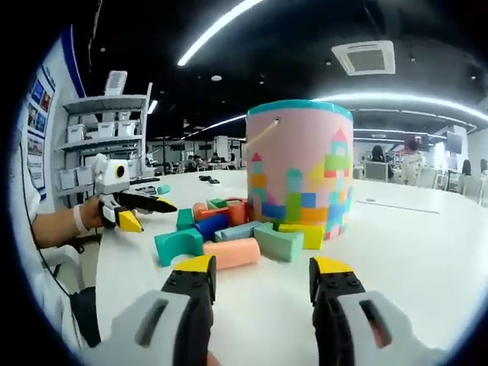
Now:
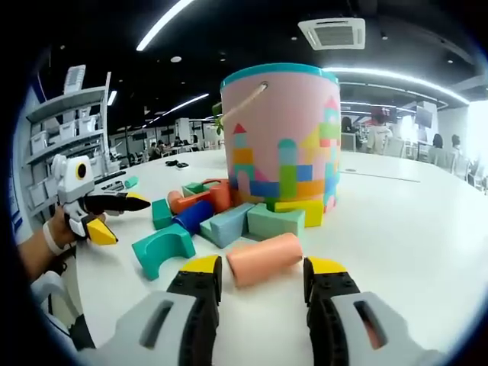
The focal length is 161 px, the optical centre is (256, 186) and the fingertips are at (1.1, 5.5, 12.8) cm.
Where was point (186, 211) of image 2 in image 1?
[205, 220]
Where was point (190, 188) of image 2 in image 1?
[214, 203]
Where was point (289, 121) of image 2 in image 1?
[297, 153]
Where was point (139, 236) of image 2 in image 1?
[161, 231]
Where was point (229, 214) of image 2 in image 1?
[238, 228]
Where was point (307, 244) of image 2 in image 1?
[302, 263]
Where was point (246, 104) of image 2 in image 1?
[262, 136]
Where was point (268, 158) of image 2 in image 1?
[277, 184]
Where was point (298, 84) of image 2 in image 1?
[308, 119]
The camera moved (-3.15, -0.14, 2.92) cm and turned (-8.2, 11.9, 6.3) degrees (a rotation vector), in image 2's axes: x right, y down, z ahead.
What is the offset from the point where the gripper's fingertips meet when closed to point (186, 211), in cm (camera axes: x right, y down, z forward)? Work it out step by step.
In image 1: (205, 220)
Lens distortion: too large to triangulate
Depth by eye ≈ 18.5 cm
Right of the camera ≈ -8.7 cm
Down from the camera ≈ 3.1 cm
From the fingertips = (right, down, depth) − fingertips = (-8.7, 3.1, 18.5) − (1.1, 5.5, 12.8) = (-9.8, -2.4, 5.7) cm
Between the fingers? no
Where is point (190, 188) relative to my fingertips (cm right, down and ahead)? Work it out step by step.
In image 1: (214, 203)
Lens distortion: too large to triangulate
Depth by eye ≈ 27.6 cm
Right of the camera ≈ -12.0 cm
Down from the camera ≈ 0.4 cm
From the fingertips = (right, down, depth) − fingertips = (-12.0, 0.4, 27.6) − (1.1, 5.5, 12.8) = (-13.1, -5.1, 14.8) cm
Between the fingers? no
